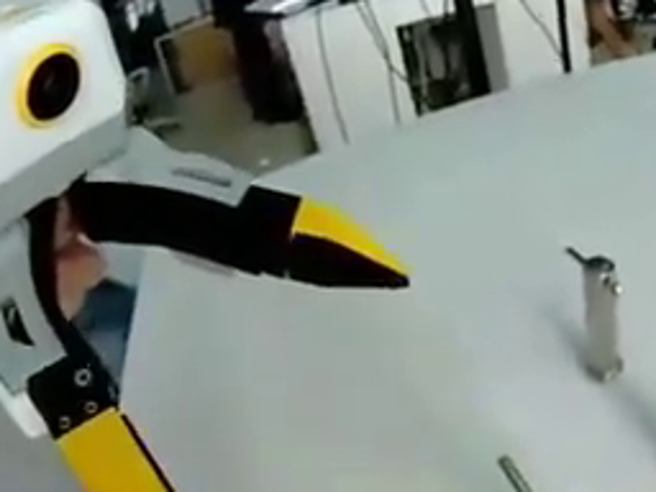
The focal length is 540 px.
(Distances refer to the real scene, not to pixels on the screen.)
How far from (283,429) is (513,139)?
1.071 ft

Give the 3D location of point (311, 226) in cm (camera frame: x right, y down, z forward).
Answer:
(-0.6, -0.7, 19.7)

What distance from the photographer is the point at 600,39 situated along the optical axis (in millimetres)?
1930

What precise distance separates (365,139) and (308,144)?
2345 millimetres

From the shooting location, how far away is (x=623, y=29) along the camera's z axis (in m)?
1.89

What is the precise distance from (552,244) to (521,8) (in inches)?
75.34

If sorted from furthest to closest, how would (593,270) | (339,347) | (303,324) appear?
(303,324) > (339,347) > (593,270)

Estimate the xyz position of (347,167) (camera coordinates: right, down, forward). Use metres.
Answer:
(0.017, -0.074, 0.514)

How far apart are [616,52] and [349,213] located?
6.657 feet

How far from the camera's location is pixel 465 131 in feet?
1.65

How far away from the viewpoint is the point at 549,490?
184 millimetres

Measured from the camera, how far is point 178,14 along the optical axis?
4.41 m

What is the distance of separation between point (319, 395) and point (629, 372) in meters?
0.15

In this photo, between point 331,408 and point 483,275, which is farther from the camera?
point 483,275

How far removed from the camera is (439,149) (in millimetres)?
484

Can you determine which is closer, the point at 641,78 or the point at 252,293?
the point at 252,293

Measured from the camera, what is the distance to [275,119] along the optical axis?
3.50 m

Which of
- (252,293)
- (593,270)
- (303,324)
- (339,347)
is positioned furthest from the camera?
(252,293)

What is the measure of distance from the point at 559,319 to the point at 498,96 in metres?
0.37

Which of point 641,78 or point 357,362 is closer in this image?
point 357,362

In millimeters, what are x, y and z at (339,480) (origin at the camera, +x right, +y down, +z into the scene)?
(1, 103, 227)

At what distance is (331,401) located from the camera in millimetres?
269

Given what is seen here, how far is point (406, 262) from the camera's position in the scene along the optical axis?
349 millimetres
